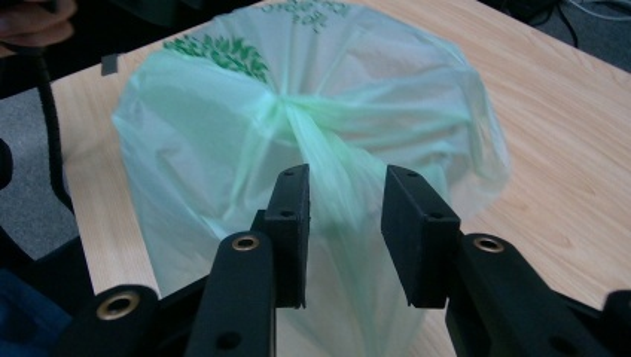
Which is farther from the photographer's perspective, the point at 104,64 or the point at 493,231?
the point at 104,64

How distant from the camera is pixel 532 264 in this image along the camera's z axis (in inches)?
10.25

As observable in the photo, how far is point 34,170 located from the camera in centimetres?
115.0

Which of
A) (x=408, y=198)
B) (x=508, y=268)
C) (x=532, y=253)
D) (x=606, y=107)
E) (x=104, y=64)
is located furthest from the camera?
(x=104, y=64)

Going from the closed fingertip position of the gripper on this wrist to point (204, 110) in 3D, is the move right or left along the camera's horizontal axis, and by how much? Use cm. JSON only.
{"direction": "left", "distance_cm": 6.0}

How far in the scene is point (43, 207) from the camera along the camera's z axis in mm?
1058

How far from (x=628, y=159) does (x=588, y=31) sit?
1556 millimetres

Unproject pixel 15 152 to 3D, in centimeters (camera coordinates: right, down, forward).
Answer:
(-112.4, -9.6, 120.6)

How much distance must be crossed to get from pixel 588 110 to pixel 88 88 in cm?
60.8

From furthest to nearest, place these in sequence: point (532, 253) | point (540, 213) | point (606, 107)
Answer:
point (606, 107) → point (540, 213) → point (532, 253)

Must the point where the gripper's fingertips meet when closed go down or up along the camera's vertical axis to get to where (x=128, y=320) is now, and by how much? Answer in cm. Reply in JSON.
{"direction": "down", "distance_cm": 1.7}

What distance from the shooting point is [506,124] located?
346mm

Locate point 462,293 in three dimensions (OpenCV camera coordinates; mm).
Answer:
(32, 25, 69)

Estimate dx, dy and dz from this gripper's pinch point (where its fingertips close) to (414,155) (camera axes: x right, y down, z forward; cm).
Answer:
(3.8, -1.7, 4.0)

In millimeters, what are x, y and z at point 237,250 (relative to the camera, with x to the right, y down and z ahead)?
(-16, 15, 67)

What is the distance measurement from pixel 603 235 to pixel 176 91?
342 millimetres

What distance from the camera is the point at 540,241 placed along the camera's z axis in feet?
0.887

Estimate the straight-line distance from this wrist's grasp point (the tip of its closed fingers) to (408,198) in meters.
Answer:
0.034

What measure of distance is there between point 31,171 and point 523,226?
1.477 metres

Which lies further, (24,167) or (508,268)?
(24,167)

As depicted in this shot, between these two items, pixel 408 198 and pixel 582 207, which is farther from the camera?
pixel 582 207

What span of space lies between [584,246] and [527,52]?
0.268m

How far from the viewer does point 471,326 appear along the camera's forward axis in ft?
0.212

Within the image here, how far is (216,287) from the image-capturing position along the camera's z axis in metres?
0.057

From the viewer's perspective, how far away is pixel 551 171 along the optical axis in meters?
0.309

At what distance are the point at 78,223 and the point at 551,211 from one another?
44.0cm

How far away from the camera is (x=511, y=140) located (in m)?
0.334
